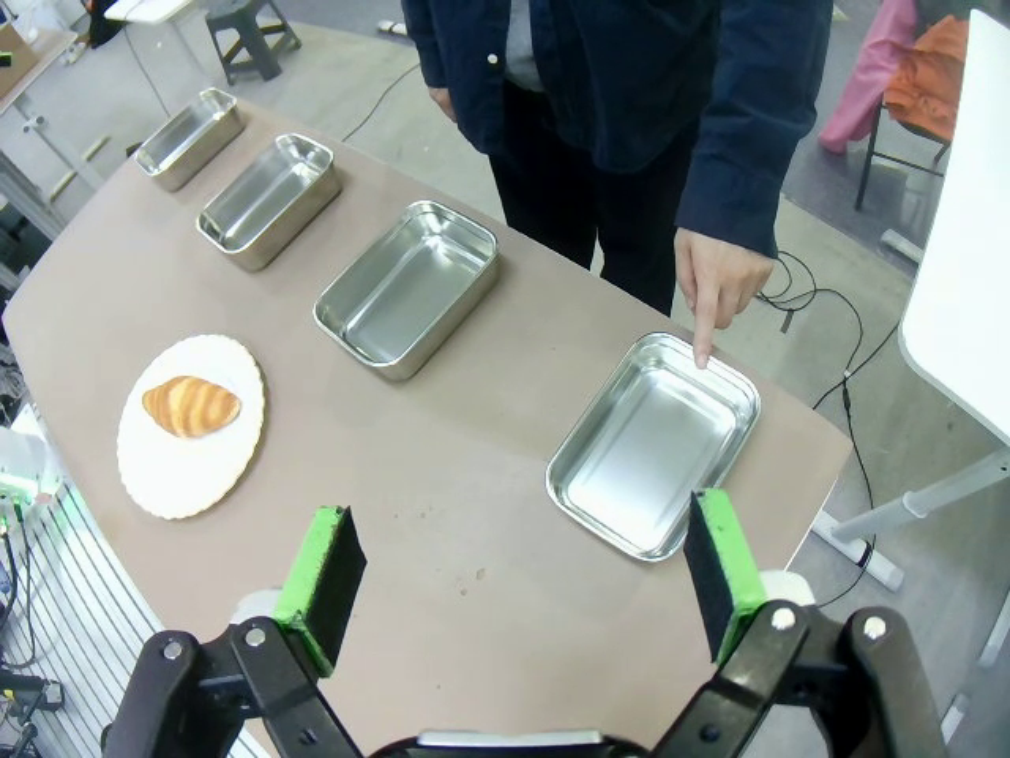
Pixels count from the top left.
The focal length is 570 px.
width (the tray at pixel (401, 299)): 0.189 meters
Euclidean distance the bread at pixel (187, 406) to the white plate at pixel (177, 477): 0.083 meters
the bread at pixel (187, 406) observed depth: 0.565 meters
